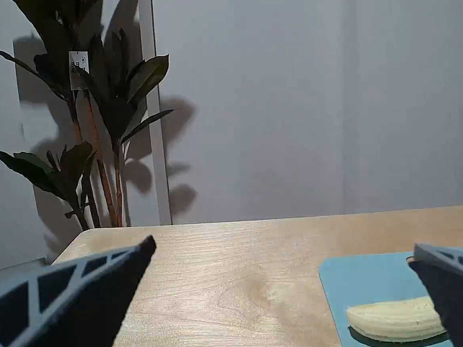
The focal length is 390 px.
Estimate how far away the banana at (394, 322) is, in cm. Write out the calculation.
Actual size: about 3.3 cm
Opposite edges: (392, 301), (397, 342)
Size in pixels = sqrt((397 - 392)^2 + (342 - 301)^2) = 41 px
Depth = focal length * actual size / size in pixels = 390 * 3.3 / 41 = 31.4 cm
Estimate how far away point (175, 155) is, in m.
1.69
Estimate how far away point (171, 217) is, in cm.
174.3
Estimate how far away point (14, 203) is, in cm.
164.5
